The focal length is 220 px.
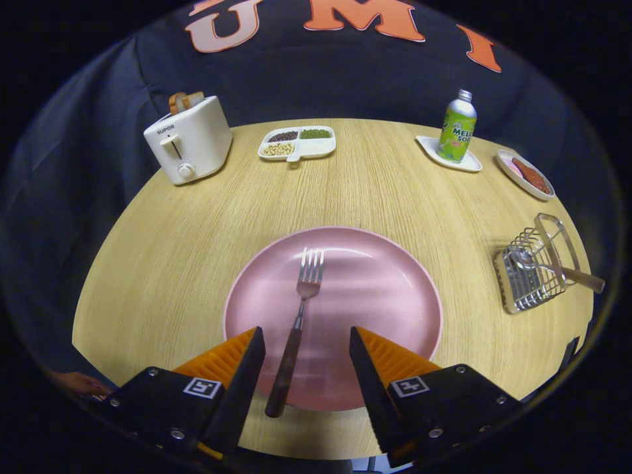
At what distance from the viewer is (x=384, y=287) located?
21.4 centimetres

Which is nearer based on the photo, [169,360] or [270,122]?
[169,360]

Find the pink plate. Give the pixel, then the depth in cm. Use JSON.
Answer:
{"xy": [394, 289], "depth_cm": 21.0}

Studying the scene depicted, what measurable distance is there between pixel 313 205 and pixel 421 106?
62.2cm

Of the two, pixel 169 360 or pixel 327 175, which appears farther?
pixel 327 175

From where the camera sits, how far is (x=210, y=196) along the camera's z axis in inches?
13.77

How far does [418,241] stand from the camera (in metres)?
0.256

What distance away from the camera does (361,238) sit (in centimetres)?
24.1

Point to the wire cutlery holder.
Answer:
[532, 273]

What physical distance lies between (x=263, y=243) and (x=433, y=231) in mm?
229

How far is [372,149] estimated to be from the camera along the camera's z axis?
16.27 inches

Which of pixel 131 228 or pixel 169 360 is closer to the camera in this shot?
pixel 169 360

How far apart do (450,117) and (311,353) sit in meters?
0.489

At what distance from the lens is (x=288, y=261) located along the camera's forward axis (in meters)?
0.241

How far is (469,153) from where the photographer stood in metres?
0.387

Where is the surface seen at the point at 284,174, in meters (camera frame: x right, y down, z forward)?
(-0.055, -0.130, 0.372)

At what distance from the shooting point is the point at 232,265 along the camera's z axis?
253 millimetres

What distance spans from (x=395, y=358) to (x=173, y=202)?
44.1cm

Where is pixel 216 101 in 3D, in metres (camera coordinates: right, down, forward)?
(-0.219, -0.359, 0.359)
